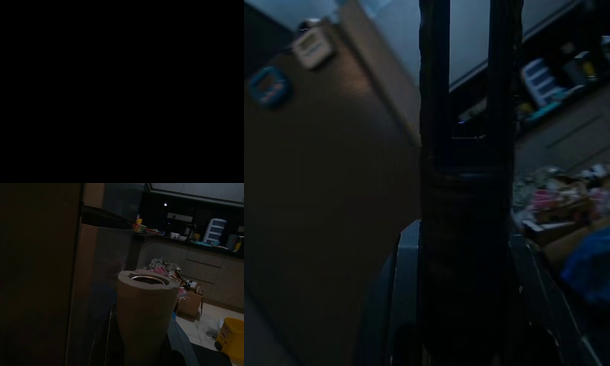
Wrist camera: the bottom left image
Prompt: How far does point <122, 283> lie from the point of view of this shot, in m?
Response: Around 0.063 m.

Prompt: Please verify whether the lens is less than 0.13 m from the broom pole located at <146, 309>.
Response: yep

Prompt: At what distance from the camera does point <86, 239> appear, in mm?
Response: It's about 389 mm away.

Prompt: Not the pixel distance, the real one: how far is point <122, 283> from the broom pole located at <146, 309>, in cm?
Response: About 1.4 cm, straight-line.

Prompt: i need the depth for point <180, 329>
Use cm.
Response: It's 7.3 cm away.

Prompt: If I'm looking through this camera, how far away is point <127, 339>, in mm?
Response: Roughly 65 mm from the viewpoint.

